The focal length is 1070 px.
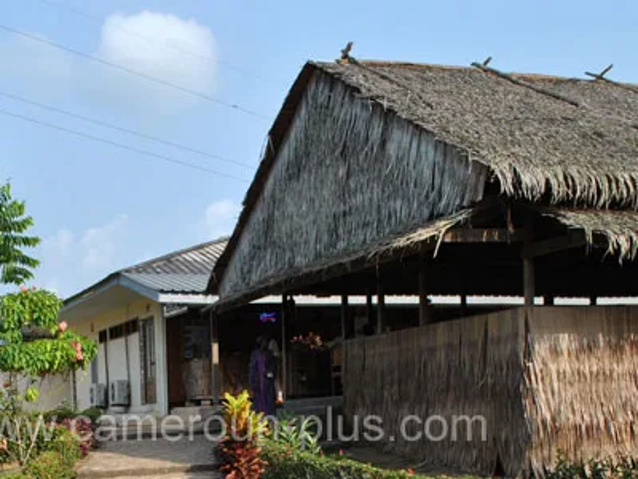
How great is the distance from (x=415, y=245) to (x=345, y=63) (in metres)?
5.40

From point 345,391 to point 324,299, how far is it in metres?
5.14

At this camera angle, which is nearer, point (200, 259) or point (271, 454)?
point (271, 454)

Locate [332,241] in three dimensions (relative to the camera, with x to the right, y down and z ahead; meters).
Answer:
(0.18, 0.03, 14.47)

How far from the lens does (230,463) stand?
1224 cm

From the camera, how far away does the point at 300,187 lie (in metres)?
15.7

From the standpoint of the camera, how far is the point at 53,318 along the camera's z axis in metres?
14.5

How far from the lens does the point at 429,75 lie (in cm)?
1527

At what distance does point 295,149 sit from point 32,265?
476 cm

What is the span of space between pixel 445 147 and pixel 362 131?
7.88ft

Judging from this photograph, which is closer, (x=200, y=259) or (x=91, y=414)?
(x=91, y=414)

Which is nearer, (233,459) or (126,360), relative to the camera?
(233,459)

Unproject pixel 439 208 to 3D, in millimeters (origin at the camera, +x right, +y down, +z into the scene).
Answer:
(1282, -334, 11681)

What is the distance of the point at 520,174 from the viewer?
1034cm

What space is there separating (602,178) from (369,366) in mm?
4237

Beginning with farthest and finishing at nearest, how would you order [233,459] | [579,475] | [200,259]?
[200,259]
[233,459]
[579,475]

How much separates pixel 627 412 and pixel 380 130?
458 centimetres

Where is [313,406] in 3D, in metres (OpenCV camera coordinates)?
(-0.09, 2.56, 16.52)

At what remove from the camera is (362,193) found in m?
13.7

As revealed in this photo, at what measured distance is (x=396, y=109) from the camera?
500 inches

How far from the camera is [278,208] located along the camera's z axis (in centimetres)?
1632

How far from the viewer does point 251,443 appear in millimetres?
12151

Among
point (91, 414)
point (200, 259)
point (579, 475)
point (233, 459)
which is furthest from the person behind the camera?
point (200, 259)
